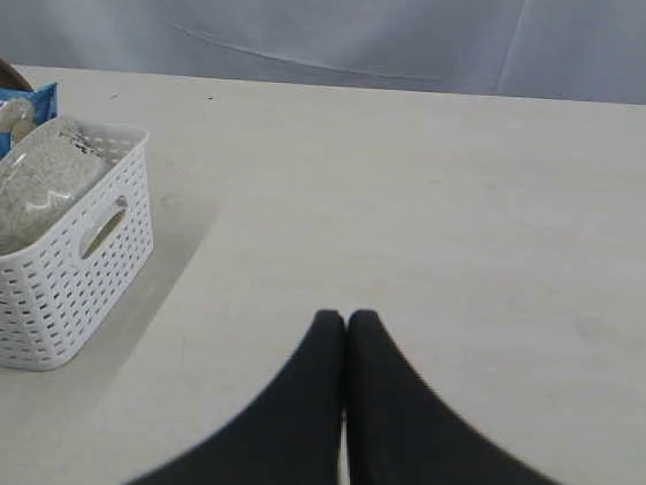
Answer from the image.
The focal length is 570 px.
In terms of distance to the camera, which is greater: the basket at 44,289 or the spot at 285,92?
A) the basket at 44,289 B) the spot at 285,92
B

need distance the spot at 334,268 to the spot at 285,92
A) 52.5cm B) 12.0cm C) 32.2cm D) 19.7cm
C

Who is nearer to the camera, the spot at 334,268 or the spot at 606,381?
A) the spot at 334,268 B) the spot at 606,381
B

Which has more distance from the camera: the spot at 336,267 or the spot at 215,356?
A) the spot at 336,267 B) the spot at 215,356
A

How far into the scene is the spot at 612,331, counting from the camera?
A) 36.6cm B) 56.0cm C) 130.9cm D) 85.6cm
A

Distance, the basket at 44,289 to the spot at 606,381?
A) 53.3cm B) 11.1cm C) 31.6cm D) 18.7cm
C

